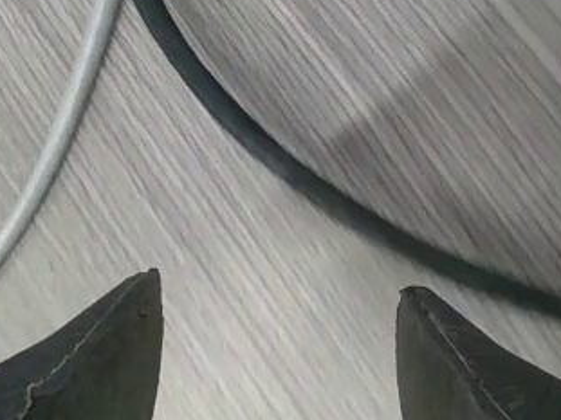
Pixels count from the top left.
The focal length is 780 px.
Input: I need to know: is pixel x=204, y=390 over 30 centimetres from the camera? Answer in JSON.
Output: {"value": false}
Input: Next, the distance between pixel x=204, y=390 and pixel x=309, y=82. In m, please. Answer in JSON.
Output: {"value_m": 0.090}
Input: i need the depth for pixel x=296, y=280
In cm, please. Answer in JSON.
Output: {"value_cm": 18.8}
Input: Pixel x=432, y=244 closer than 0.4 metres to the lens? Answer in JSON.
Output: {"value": true}
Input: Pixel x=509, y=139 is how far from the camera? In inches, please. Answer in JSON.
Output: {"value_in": 6.1}
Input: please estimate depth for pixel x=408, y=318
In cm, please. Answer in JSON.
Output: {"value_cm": 12.7}
